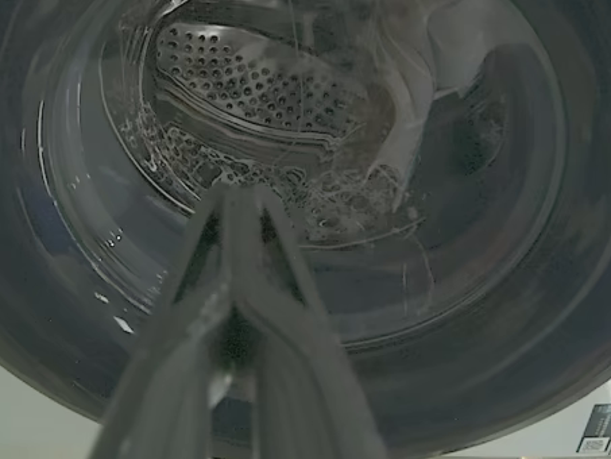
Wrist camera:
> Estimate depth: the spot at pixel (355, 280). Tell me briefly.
Looks like 47.8 centimetres.
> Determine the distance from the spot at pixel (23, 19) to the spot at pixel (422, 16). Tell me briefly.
Straight line: 21.1 centimetres.
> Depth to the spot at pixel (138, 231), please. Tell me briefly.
Maybe 44.8 centimetres.
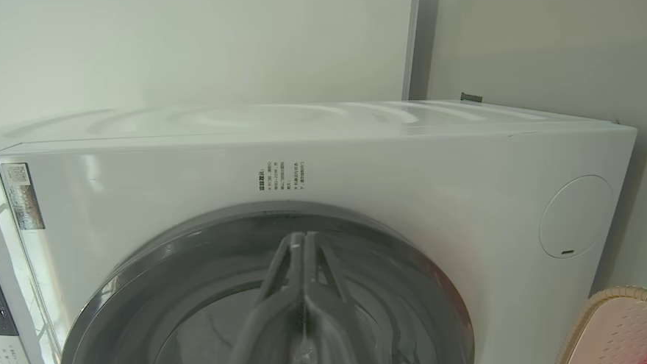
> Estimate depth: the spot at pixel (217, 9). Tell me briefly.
Looks like 88.6 centimetres.
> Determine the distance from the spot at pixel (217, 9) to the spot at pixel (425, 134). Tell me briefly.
Straight line: 68.7 centimetres.
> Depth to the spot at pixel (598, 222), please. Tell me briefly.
Maybe 46.7 centimetres.
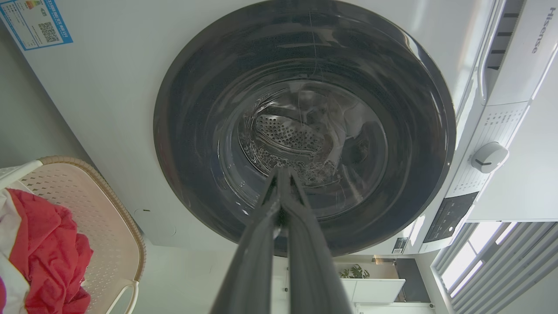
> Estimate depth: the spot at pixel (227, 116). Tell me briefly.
Looks like 36.5 centimetres.
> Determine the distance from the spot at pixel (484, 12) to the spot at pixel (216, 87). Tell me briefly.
Straight line: 35.6 centimetres.
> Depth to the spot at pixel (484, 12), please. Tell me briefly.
Maybe 23.7 centimetres.
